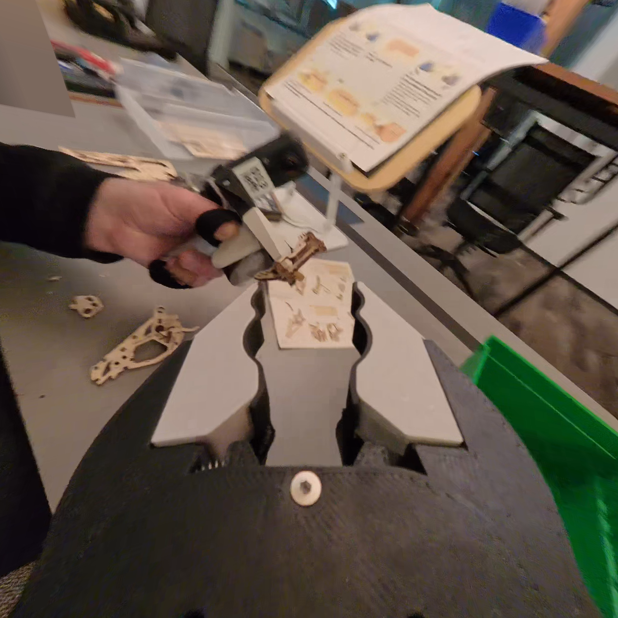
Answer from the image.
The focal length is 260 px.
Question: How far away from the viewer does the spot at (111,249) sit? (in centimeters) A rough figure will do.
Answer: 25 cm.

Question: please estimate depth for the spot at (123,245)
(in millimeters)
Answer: 245 mm.

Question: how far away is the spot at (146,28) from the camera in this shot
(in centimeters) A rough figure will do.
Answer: 118 cm.

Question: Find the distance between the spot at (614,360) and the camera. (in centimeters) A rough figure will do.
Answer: 241 cm.

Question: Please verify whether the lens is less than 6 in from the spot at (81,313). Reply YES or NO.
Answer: NO.

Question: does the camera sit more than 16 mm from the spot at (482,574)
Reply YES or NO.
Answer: YES.

